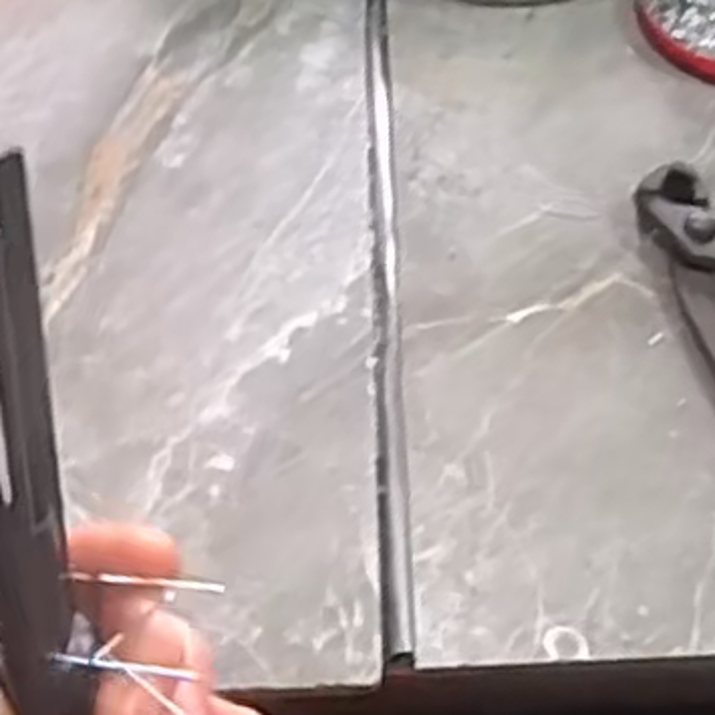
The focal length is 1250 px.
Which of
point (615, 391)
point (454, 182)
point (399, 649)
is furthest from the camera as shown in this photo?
point (454, 182)

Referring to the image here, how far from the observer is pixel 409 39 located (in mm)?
470

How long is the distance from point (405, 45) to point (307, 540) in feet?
0.65

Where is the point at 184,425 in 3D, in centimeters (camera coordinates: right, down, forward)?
(-5.4, 2.1, 39.5)

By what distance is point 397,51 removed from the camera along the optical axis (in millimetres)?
468

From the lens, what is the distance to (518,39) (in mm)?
469

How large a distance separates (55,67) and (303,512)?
0.20m

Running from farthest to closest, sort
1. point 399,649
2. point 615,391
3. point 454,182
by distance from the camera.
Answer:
point 454,182 > point 615,391 > point 399,649

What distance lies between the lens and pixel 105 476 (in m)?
0.39

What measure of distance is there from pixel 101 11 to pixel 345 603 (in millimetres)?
254

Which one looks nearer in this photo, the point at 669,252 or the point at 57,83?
the point at 669,252

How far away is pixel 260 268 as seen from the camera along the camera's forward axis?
1.381 feet

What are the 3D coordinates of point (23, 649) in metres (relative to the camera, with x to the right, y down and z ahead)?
(-0.058, 0.051, 0.223)

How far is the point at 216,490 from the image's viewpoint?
385 mm

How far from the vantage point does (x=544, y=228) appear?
42.1cm

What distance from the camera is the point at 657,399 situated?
1.286ft

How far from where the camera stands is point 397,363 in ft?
1.32

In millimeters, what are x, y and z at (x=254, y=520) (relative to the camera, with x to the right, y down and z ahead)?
(-31, 49, 381)

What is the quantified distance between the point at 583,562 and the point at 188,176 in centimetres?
19.2

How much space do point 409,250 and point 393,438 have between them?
0.233 feet

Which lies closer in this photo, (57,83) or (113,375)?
(113,375)

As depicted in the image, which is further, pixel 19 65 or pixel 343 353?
pixel 19 65

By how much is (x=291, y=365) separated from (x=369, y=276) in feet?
0.14
